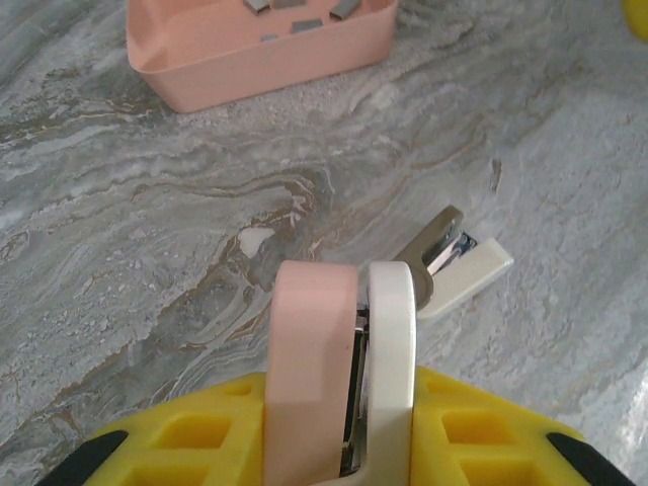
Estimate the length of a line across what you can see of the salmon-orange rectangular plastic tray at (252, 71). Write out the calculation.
Real size ≈ 17.3 cm
Edges: (129, 56), (385, 56)
Size in pixels = 385 - 129 = 256 px
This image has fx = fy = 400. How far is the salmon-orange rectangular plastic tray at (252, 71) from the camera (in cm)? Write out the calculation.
Depth = focal length × real size / size in pixels = 400 × 17.3 / 256 = 27.0 cm
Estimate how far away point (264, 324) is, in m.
0.213
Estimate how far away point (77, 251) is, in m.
0.248
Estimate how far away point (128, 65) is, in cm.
31.8
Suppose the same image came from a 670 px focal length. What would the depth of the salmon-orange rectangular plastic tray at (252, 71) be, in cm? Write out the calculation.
Depth = focal length × real size / size in pixels = 670 × 17.3 / 256 = 45.3 cm
